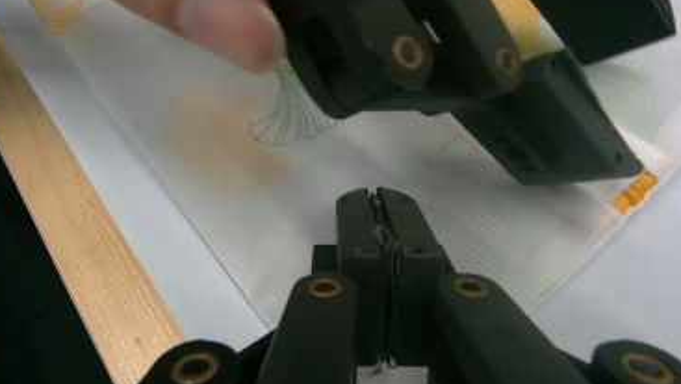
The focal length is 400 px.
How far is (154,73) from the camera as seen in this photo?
0.506 feet

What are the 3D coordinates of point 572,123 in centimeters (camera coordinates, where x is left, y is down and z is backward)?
(-4.9, -1.4, -8.5)

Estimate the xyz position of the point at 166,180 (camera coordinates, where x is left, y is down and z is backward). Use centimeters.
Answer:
(5.8, -0.4, -13.5)

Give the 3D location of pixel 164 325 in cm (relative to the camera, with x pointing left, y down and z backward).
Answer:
(5.7, 4.4, -13.0)

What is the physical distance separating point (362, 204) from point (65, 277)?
12.3 cm

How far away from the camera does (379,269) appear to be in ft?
0.24

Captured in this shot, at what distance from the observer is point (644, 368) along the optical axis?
0.163 ft

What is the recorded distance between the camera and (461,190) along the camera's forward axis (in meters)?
0.11

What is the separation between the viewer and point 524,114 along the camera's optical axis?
0.09 m

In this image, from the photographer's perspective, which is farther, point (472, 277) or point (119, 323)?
point (119, 323)

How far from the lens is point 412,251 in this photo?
0.235ft

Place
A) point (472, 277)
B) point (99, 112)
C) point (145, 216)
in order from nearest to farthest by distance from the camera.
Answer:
point (472, 277)
point (145, 216)
point (99, 112)

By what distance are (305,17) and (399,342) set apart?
60mm

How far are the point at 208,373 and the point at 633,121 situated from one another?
12.2 centimetres

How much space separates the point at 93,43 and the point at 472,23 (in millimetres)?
161

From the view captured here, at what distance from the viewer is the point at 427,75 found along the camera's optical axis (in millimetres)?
69

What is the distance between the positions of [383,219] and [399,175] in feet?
0.11

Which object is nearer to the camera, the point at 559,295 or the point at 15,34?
the point at 559,295

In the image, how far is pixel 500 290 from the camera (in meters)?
0.06

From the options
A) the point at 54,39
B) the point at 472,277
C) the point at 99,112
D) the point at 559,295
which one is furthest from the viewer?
the point at 54,39

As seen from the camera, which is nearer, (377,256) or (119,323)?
(377,256)

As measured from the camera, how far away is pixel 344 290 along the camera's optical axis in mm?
65
